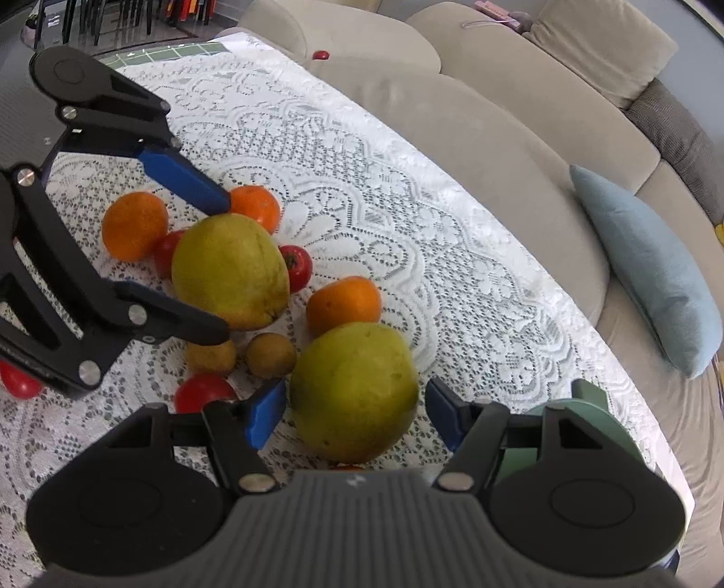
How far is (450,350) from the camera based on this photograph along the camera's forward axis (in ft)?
0.809

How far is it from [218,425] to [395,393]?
7.1 centimetres

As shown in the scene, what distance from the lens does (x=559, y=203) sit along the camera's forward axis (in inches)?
20.01

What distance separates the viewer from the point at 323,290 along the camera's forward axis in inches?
7.81

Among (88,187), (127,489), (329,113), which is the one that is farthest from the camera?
(329,113)

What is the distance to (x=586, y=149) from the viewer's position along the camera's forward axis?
0.777 metres

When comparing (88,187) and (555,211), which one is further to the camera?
(555,211)

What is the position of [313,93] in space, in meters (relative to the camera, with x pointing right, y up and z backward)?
(-0.063, 0.306, -0.422)

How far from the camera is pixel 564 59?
734 millimetres

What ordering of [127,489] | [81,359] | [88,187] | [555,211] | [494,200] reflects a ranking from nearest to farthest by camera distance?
[127,489]
[81,359]
[88,187]
[494,200]
[555,211]

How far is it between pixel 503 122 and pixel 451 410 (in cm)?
77.4

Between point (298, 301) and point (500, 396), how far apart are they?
0.549 ft

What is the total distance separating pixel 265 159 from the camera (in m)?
0.297

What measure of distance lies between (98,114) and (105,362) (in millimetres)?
103

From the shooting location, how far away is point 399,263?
0.912 ft

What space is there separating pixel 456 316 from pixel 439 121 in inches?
16.17

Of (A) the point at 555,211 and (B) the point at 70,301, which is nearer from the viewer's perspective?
(B) the point at 70,301

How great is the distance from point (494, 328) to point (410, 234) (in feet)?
0.372

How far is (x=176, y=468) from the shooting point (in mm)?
55

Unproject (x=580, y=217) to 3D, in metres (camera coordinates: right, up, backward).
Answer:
(0.415, 0.161, -0.517)

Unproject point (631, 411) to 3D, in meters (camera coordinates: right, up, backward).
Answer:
(0.337, -0.132, -0.299)

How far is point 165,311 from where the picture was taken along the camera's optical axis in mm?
105

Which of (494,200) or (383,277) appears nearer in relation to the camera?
(383,277)
